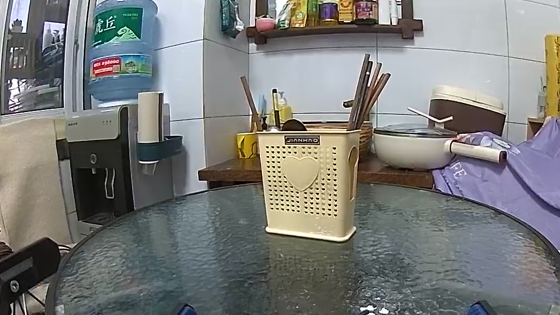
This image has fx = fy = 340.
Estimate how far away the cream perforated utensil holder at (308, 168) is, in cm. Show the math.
Real size ~ 15.5 cm
Opposite edges: (308, 131), (308, 236)
Apparent size = 236 - 131 = 105 px
Depth = focal length * real size / apparent size = 340 * 15.5 / 105 = 50.2 cm
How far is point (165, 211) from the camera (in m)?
0.627
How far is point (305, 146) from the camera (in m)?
0.457
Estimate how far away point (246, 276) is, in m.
0.383
